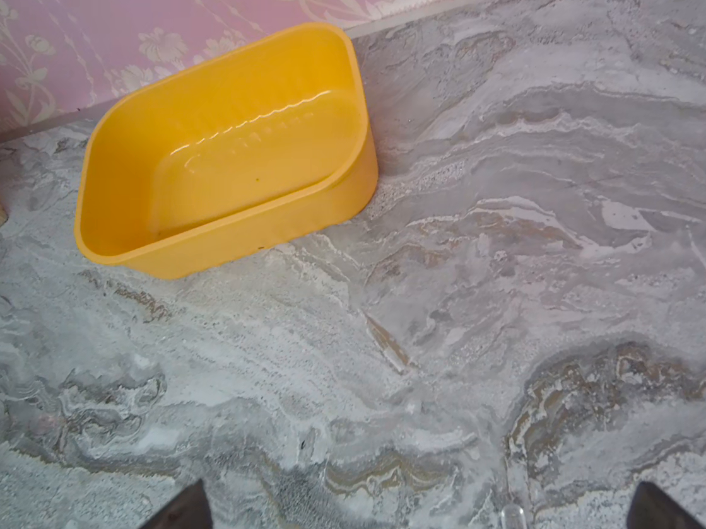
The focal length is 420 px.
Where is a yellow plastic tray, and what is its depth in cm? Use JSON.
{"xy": [229, 159], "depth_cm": 40.7}
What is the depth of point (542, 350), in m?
0.280
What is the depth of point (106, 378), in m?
0.350
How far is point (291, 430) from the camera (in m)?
0.298
